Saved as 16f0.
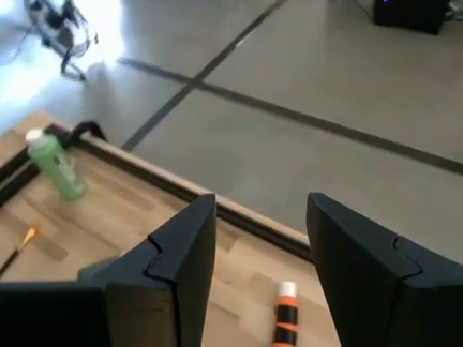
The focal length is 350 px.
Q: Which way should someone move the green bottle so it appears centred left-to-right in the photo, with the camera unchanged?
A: Right.
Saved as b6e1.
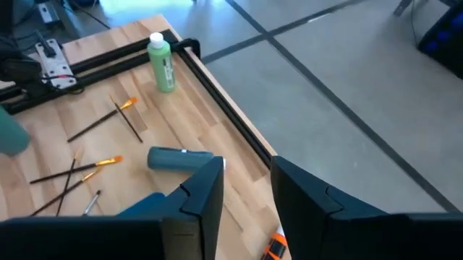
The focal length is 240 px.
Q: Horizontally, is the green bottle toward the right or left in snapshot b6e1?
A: Left.
